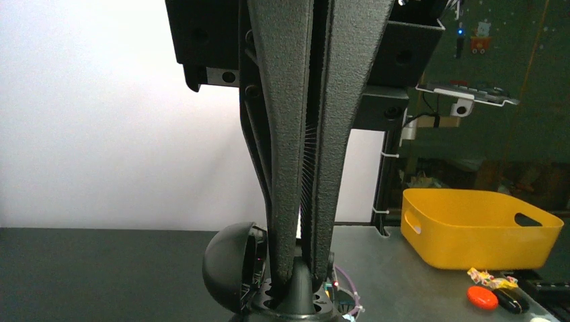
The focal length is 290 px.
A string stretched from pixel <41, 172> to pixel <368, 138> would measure 81.9 cm.
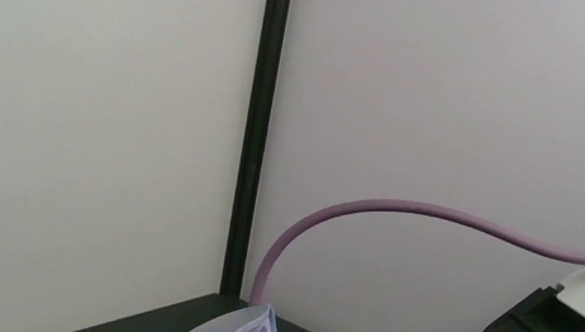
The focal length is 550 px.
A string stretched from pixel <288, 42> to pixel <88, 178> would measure 39.9 cm.
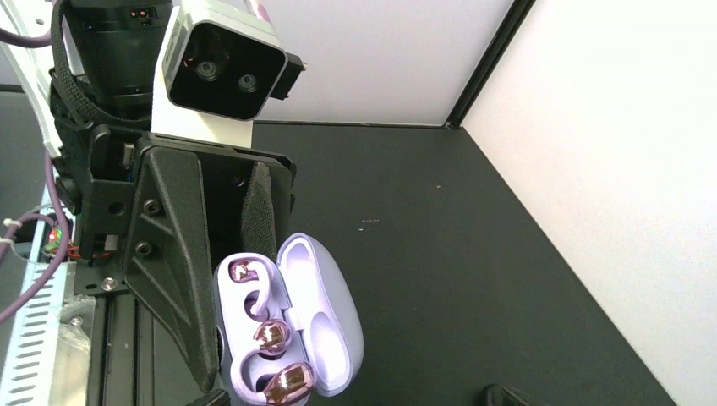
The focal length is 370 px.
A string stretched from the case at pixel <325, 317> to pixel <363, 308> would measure 39.5 cm.
